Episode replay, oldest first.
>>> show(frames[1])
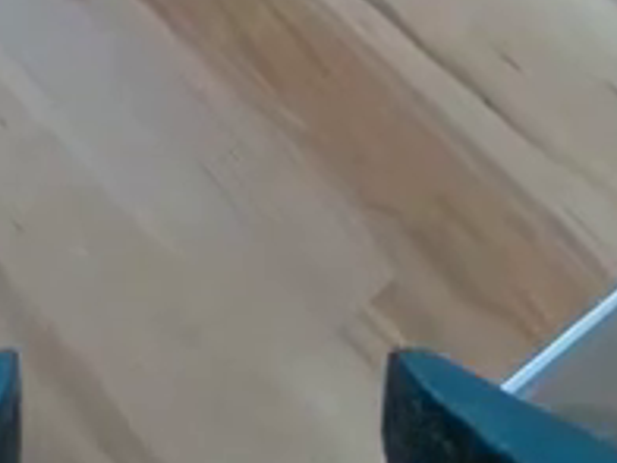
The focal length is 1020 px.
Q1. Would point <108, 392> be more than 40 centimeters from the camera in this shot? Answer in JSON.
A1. {"value": false}

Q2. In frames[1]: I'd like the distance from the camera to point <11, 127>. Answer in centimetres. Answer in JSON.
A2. {"value_cm": 27.1}

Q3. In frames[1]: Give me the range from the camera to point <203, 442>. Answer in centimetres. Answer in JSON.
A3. {"value_cm": 24.6}

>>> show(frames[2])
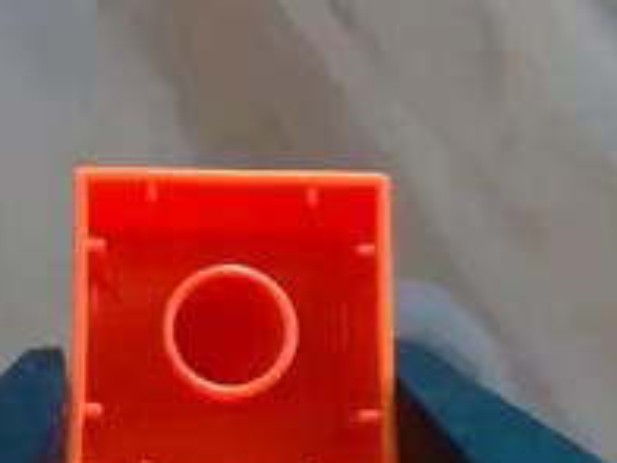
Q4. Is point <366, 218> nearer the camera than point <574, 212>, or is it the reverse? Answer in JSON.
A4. {"value": "point <366, 218>"}

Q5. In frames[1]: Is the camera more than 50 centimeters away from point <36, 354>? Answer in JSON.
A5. {"value": false}

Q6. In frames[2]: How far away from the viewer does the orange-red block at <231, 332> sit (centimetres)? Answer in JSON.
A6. {"value_cm": 10.2}

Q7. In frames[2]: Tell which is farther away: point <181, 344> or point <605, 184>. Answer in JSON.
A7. {"value": "point <605, 184>"}

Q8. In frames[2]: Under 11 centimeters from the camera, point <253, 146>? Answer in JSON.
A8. {"value": false}

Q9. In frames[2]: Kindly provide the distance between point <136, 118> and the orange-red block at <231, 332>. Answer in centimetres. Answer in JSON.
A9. {"value_cm": 15.3}

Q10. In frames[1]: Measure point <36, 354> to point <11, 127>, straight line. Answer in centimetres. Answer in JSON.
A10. {"value_cm": 6.4}

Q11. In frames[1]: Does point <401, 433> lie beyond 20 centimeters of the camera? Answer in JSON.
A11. {"value": false}

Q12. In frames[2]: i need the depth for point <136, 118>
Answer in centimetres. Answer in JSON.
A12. {"value_cm": 24.7}

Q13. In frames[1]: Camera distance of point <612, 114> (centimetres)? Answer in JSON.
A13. {"value_cm": 27.8}

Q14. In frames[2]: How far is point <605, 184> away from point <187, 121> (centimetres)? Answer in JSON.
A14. {"value_cm": 9.6}

